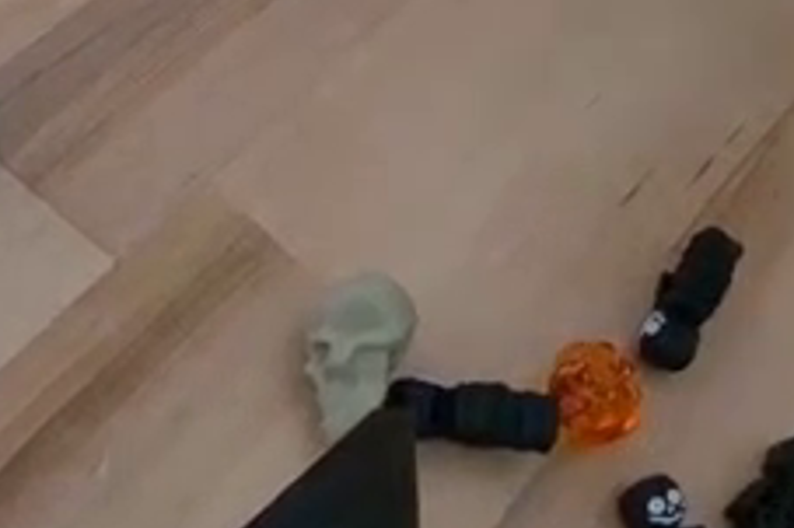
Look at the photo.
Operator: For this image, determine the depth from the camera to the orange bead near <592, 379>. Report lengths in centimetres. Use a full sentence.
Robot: From where the picture was taken, the orange bead near <592, 379> is about 24.4 centimetres away.
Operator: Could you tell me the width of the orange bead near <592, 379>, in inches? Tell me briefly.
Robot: In reality, the orange bead near <592, 379> is 0.8 inches wide.
